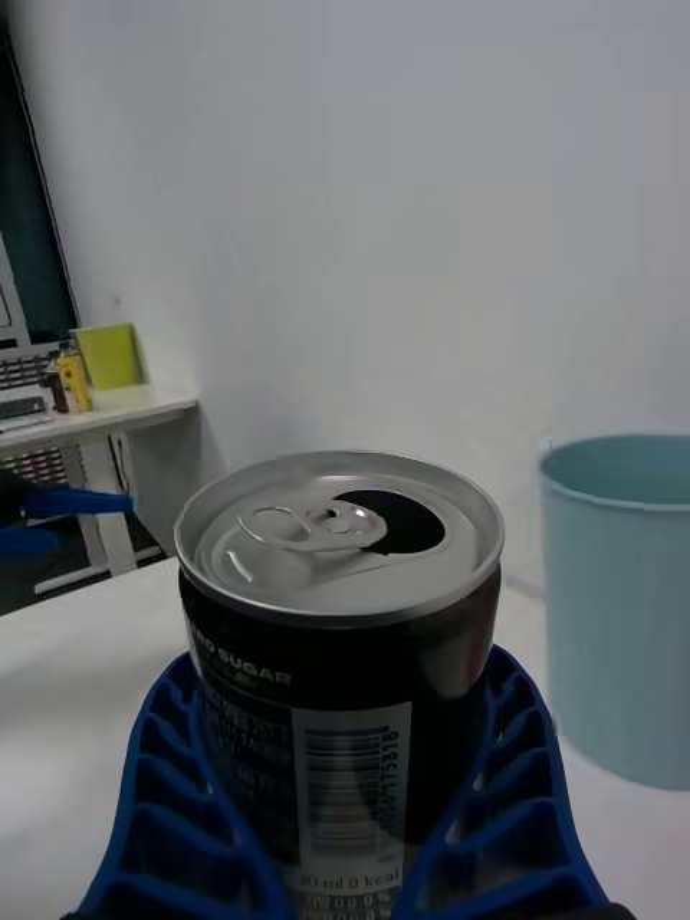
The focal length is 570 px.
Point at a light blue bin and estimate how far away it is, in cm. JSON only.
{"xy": [623, 604], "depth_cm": 36.9}
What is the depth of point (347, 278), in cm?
84.3
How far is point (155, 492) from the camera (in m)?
2.576
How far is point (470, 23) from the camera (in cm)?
54.8
